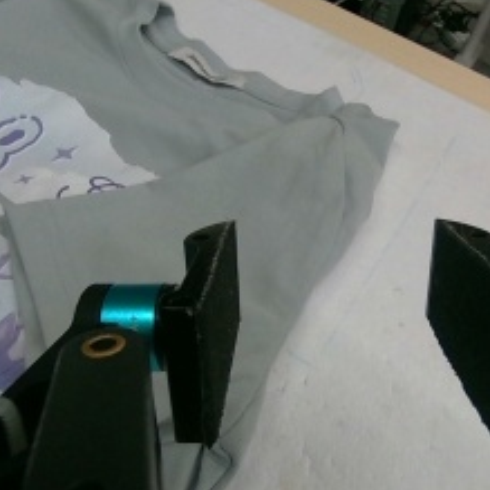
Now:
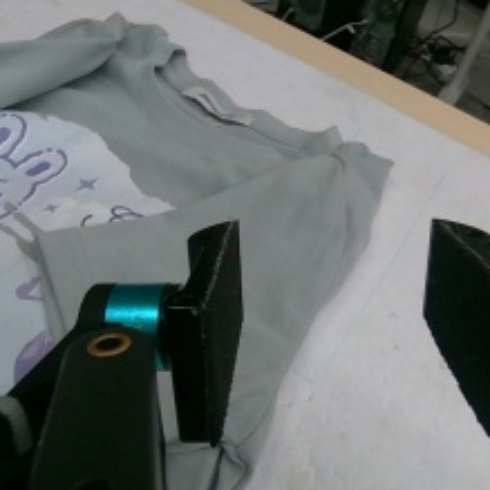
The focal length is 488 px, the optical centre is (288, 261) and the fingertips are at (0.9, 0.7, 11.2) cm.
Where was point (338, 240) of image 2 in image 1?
[337, 208]
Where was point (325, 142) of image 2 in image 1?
[324, 104]
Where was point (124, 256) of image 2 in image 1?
[102, 230]
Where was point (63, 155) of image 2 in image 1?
[38, 122]
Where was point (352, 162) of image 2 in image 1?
[353, 124]
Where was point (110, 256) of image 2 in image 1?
[87, 230]
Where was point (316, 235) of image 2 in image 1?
[312, 203]
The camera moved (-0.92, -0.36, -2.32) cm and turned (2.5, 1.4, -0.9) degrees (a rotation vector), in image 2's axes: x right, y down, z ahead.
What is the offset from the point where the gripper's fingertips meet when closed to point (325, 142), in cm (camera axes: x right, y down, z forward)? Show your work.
Same point in image 1: (324, 104)
Lens distortion: small
Corrected for the turn = (324, 104) rotated by (-2.5, -1.4, 0.9) degrees = (314, 128)
Disparity in y = 128 - 142 = -14 px
Pixels from centre = 128 - 261 = -133 px
Depth = (focal length * move down - pixels from centre * move ahead) / disparity = (488 * (-0.36) - (-133) * (-2.32)) / (-14) = (-175.68 - 308.56) / (-14) = -484.24 / (-14) = 34.6 cm
Right of the camera = (x - centre x) * depth / focal length = (325 - 288) * 34.6 / 488 = 2.6 cm
Down from the camera = (y - centre y) * depth / focal length = (142 - 261) * 34.6 / 488 = -8.4 cm
Offset = (right, down, depth) - fingertips = (2.6, -8.4, 34.6) - (0.9, 0.7, 11.2) = (1.7, -9.1, 23.4) cm
Between the fingers? no
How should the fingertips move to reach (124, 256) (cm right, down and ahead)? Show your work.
Same point in image 1: (102, 230)
Lens distortion: small
Corrected for the turn = (102, 230) rotated by (-2.5, -1.4, 0.9) degrees = (89, 248)
Disparity in x = 89 - 124 = -35 px
Pixels from centre = 89 - 288 = -199 px
Depth = (focal length * move right - pixels from centre * move ahead) / disparity = (488 * (-0.92) - (-199) * (-2.32)) / (-35) = (-448.96 - 461.68) / (-35) = -910.64 / (-35) = 26.0 cm
Right of the camera = (x - centre x) * depth / focal length = (124 - 288) * 26.0 / 488 = -8.7 cm
Down from the camera = (y - centre y) * depth / focal length = (256 - 261) * 26.0 / 488 = -0.3 cm
Offset = (right, down, depth) - fingertips = (-8.7, -0.3, 26.0) - (0.9, 0.7, 11.2) = (-9.6, -1.0, 14.8) cm
Between the fingers? no
